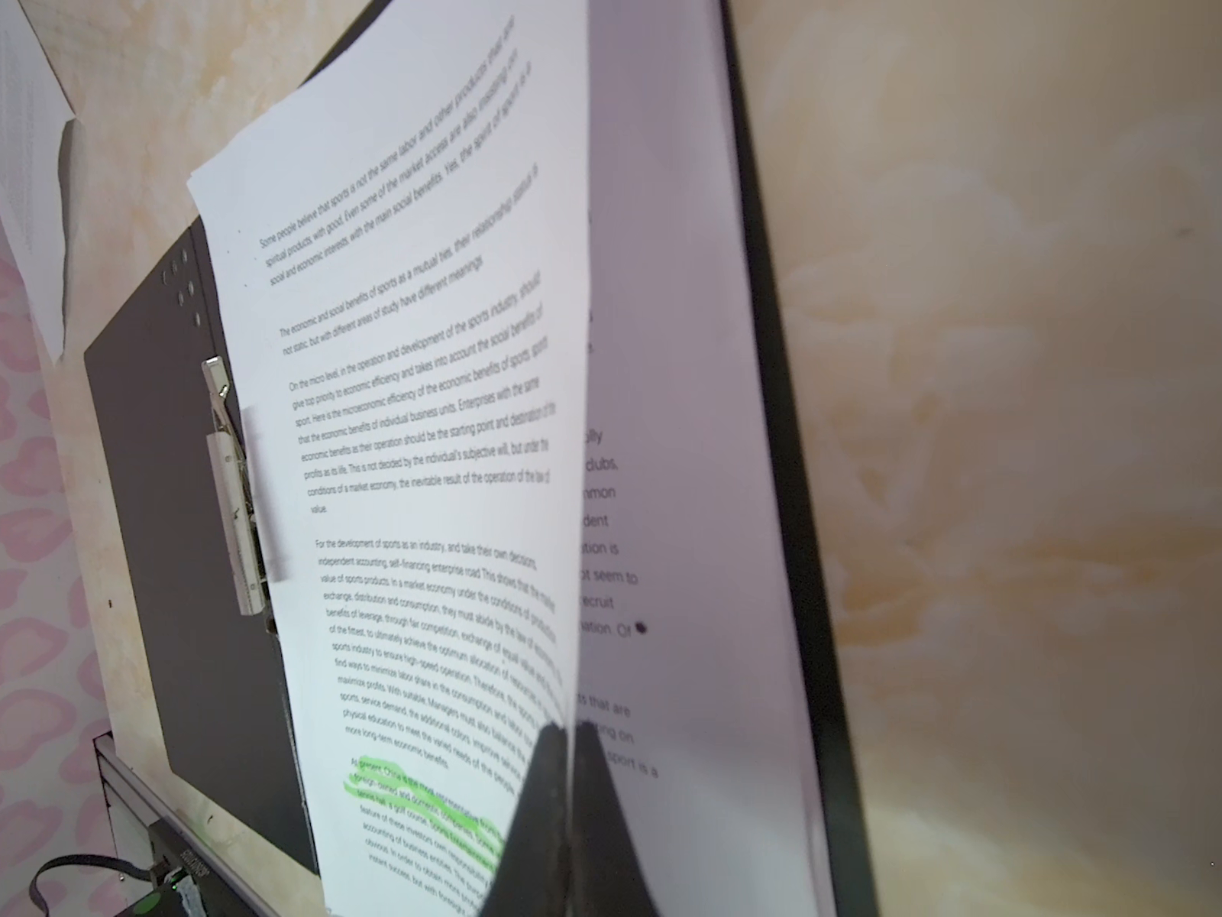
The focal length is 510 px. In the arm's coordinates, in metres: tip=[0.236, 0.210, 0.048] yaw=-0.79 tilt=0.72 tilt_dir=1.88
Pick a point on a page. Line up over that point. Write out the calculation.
Page: at (393, 205)
Where the gripper would land: (643, 674)
Offset right in the picture ≈ -0.083 m
Offset up in the picture ≈ 0.109 m
Picture right, in the arm's axes = (cos(yaw), sin(yaw)) = (cos(-0.79), sin(-0.79)) = (0.704, -0.710)
Picture up, in the arm's axes = (-sin(yaw), cos(yaw)) = (0.710, 0.704)
Move = offset right * picture right + offset up * picture up = -0.083 * (0.704, -0.710) + 0.109 * (0.710, 0.704) = (0.019, 0.136) m
New position = tip + move = (0.236, 0.210) + (0.019, 0.136) = (0.255, 0.346) m
Length of the move = sqrt(0.019^2 + 0.136^2) = 0.137 m
Lined up before moving (within 0.02 m)? 0.137 >= 0.02, so no
